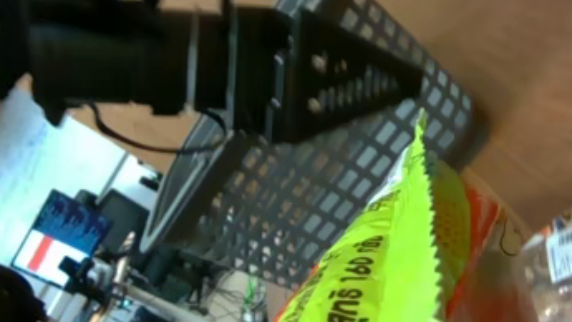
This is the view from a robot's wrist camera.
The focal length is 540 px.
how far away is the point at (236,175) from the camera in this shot 61.9 cm.
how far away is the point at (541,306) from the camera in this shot 41.0 cm.
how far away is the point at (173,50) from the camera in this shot 29.4 cm.
